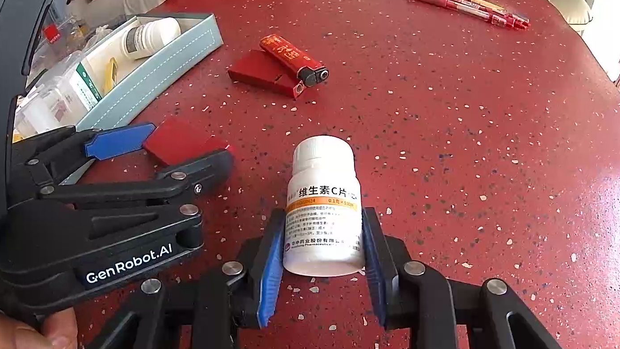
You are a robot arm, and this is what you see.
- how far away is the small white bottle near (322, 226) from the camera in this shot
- about 9.4 centimeters
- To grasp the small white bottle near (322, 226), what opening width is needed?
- about 2.9 centimeters
